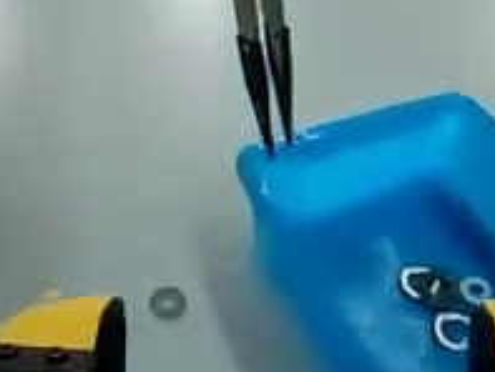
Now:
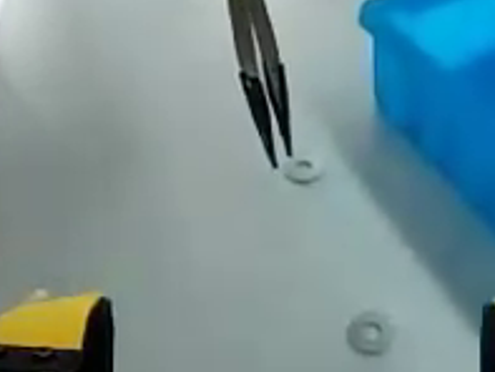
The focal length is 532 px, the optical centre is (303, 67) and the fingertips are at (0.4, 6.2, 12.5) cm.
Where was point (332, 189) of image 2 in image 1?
[191, 329]
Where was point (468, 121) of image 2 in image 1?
[338, 286]
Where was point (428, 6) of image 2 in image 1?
[323, 154]
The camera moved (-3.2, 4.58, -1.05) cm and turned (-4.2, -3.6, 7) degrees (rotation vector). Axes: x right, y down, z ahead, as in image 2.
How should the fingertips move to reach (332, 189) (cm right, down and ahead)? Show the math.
Same point in image 1: (191, 329)
Lens distortion: too large to triangulate
Estimated depth ~ 21.3 cm
Right of the camera = (x - centre x) * depth / focal length = (332 - 303) * 21.3 / 532 = 1.2 cm
Down from the camera = (y - centre y) * depth / focal length = (189 - 67) * 21.3 / 532 = 4.9 cm
Offset = (right, down, depth) - fingertips = (1.2, 4.9, 21.3) - (0.4, 6.2, 12.5) = (0.8, -1.3, 8.8) cm
Is that point where the fingertips would close? no
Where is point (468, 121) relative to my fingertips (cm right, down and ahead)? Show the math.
Same point in image 1: (338, 286)
Lens distortion: too large to triangulate
Estimated depth ~ 18.0 cm
Right of the camera ~ 5.8 cm
Down from the camera ~ 1.9 cm
Offset = (right, down, depth) - fingertips = (5.8, 1.9, 18.0) - (0.4, 6.2, 12.5) = (5.4, -4.3, 5.5) cm
Is that point where the fingertips would close? no
